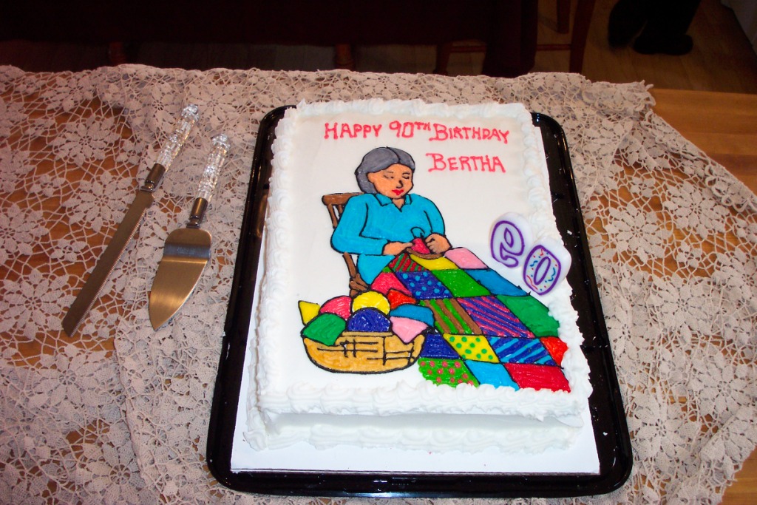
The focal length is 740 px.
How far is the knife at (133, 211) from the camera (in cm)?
85.6
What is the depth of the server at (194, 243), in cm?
83.9
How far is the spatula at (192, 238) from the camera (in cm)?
83.9
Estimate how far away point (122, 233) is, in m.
0.85
